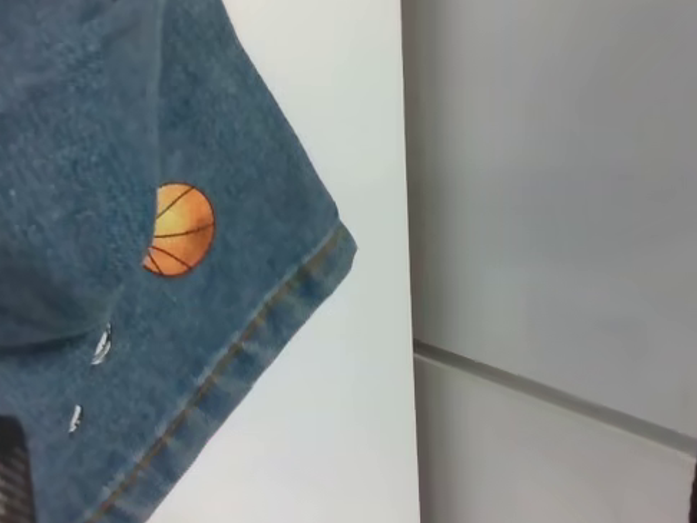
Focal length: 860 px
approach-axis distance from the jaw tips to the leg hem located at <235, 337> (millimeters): 126
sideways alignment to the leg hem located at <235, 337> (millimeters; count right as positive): -32
